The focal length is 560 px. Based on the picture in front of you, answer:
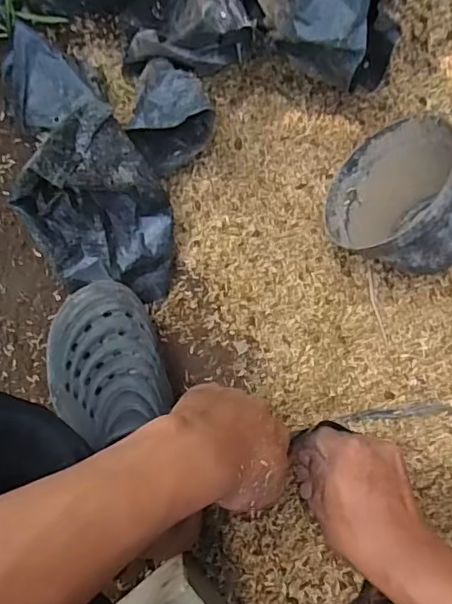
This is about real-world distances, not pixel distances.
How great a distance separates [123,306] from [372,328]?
0.833ft

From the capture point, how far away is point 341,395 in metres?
0.578

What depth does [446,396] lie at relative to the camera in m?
0.549

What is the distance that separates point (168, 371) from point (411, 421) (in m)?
0.251

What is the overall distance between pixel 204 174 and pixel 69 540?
42.6cm

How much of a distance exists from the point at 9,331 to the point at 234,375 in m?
0.241

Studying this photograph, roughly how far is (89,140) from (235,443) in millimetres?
321

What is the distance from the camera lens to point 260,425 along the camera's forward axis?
37.6 centimetres

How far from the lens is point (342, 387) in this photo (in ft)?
1.898

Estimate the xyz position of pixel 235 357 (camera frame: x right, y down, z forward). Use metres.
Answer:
(0.010, 0.060, 0.601)

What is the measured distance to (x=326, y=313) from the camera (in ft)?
1.930

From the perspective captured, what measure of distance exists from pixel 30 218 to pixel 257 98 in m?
0.280

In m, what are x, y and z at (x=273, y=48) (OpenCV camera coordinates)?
(0.043, -0.230, 0.545)

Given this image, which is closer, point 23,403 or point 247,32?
point 23,403

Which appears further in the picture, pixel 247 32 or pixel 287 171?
pixel 287 171

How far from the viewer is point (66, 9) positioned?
0.621 meters

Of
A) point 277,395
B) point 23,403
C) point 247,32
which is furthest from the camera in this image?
point 277,395

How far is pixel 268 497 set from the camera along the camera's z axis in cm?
36.1

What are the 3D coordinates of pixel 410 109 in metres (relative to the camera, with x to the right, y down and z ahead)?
(0.198, -0.205, 0.639)

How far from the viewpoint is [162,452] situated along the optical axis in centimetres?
29.2

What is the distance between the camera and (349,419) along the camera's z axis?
0.579 m

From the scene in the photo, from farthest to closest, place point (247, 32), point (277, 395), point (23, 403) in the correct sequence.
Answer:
1. point (277, 395)
2. point (247, 32)
3. point (23, 403)

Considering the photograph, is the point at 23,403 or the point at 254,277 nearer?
the point at 23,403
